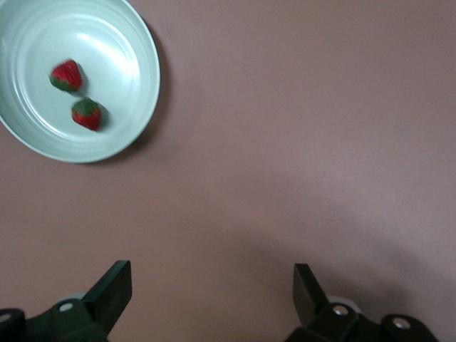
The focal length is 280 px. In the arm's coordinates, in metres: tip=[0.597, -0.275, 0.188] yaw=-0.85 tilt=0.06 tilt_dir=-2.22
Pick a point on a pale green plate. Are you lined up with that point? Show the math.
Pale green plate: pixel (107, 43)
Where the gripper would land: (220, 201)
Gap right in the image ≈ -0.126 m
Gap up in the image ≈ 0.193 m
Image right, in the arm's axes = (cos(yaw), sin(yaw)) = (cos(-0.85), sin(-0.85)) = (0.660, -0.751)
Image up, in the arm's axes = (-sin(yaw), cos(yaw)) = (0.751, 0.660)
Move = gap right · image right + gap up · image up = -0.126 · (0.660, -0.751) + 0.193 · (0.751, 0.660) = (0.062, 0.222) m
Target = tip + move = (0.597, -0.275) + (0.062, 0.222) = (0.659, -0.053) m
Length of the move = √(0.062² + 0.222²) = 0.230 m
Lined up (within 0.02 m)? 0.230 ≥ 0.02, so no
